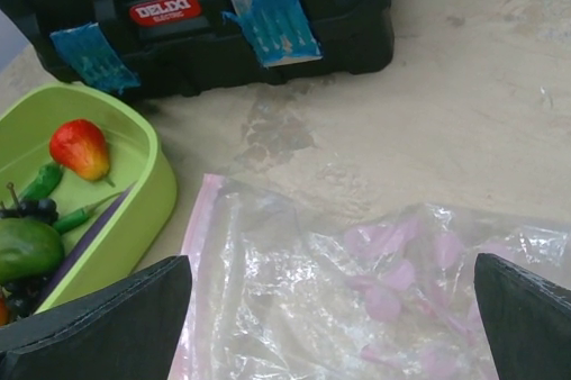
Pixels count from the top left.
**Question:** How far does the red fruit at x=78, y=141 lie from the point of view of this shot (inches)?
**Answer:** 22.0 in.

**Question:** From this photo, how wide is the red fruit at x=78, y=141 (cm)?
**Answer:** 7.1 cm.

